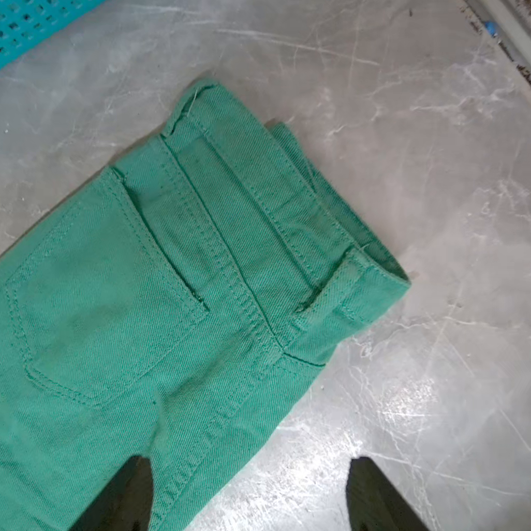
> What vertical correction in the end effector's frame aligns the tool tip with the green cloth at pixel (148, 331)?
down: 0.062 m
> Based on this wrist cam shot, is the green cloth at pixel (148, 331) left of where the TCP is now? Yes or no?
yes
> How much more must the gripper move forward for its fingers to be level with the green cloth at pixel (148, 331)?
0.151 m
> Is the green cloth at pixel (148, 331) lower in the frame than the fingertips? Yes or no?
no
